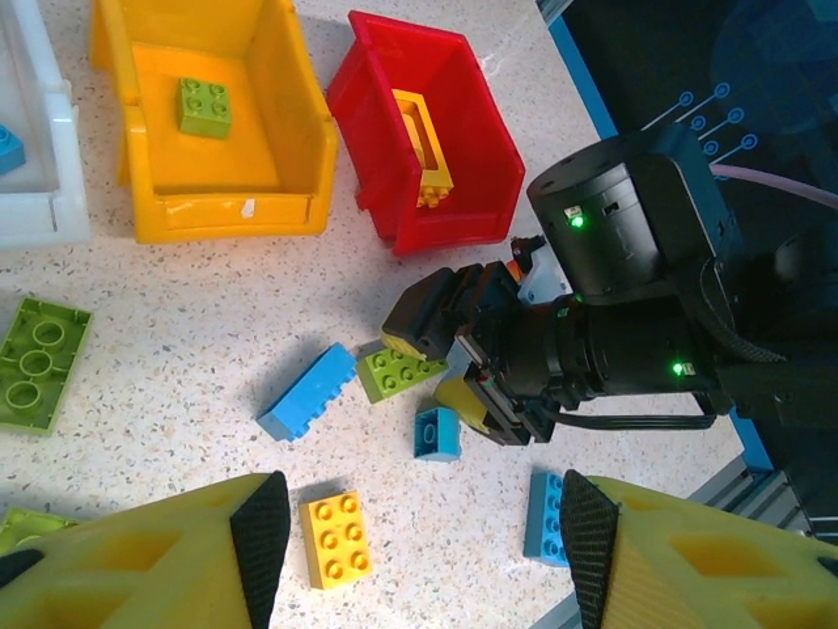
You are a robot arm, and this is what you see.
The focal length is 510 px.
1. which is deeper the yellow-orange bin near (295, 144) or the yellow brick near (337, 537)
the yellow-orange bin
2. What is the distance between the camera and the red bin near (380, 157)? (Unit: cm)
38.8 cm
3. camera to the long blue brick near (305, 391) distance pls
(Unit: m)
0.306 m
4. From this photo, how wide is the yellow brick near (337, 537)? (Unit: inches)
1.4 in
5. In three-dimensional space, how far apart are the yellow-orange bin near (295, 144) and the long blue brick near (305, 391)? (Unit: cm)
17.3 cm
